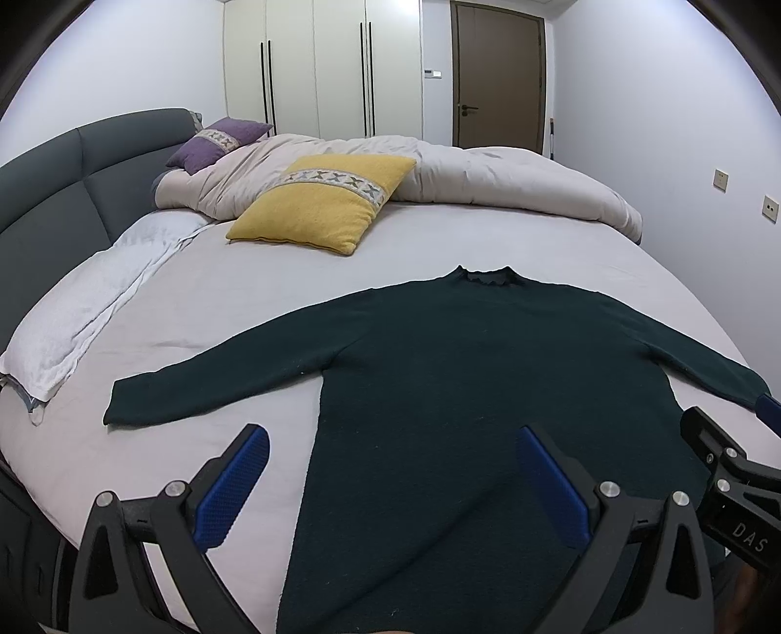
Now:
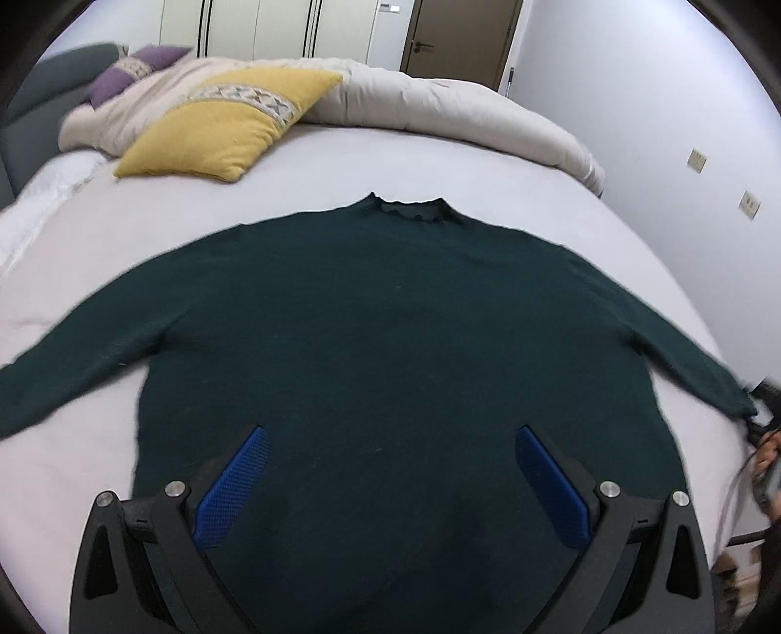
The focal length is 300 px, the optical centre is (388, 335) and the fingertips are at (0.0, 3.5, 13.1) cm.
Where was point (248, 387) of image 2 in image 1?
[399, 388]
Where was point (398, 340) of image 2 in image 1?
[487, 362]
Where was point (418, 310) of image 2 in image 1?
[498, 344]
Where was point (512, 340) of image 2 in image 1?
[559, 360]
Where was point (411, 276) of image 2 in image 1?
[492, 324]
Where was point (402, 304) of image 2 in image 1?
[488, 341]
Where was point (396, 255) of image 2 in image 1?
[481, 310]
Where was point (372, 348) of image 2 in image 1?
[471, 367]
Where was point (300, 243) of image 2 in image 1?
[417, 302]
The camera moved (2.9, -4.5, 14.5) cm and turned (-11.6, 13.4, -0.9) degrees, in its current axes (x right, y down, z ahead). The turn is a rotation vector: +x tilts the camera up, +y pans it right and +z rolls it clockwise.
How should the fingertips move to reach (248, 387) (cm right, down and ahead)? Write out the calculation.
Match in image 1: (399, 388)
Lens distortion: too large to triangulate
Estimated depth ≈ 18.0 cm
Right of the camera ≈ -9.3 cm
Down from the camera ≈ 3.5 cm
From the fingertips = (right, down, depth) - fingertips = (-9.3, 3.5, 18.0) - (0.0, 3.5, 13.1) = (-9.3, 0.0, 4.9) cm
Would the fingertips close on that exact spot? no
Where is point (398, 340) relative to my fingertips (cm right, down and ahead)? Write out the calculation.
Match in image 1: (487, 362)
Lens distortion: small
Corrected for the turn = (487, 362) rotated by (11.6, -13.4, 0.9) degrees = (413, 302)
Parallax in y = 302 - 340 = -38 px
Pixels from centre = 302 - 335 = -33 px
Depth = (focal length * move down - pixels from centre * move ahead) / parallax = (300 * (-4.5) - (-33) * 14.5) / (-38) = (-1350 - (-478.5)) / (-38) = -871.5 / (-38) = 22.9 cm
Right of the camera = (x - centre x) * depth / focal length = (398 - 388) * 22.9 / 300 = 0.8 cm
Down from the camera = (y - centre y) * depth / focal length = (340 - 335) * 22.9 / 300 = 0.4 cm
From the fingertips = (right, down, depth) - fingertips = (0.8, 0.4, 22.9) - (0.0, 3.5, 13.1) = (0.8, -3.1, 9.8) cm
Would the fingertips close on that exact spot? no
